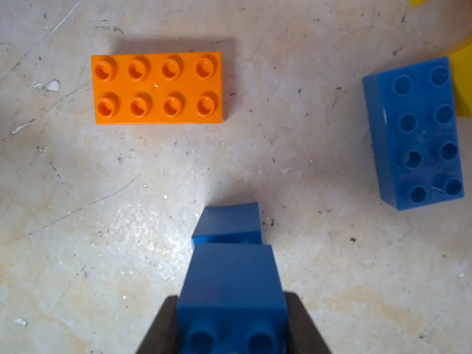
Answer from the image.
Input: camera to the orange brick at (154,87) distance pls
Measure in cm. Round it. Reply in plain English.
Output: The depth of the orange brick at (154,87) is 14 cm.
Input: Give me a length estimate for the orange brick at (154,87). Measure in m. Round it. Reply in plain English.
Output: Measured end to end, the orange brick at (154,87) is approximately 0.06 m.
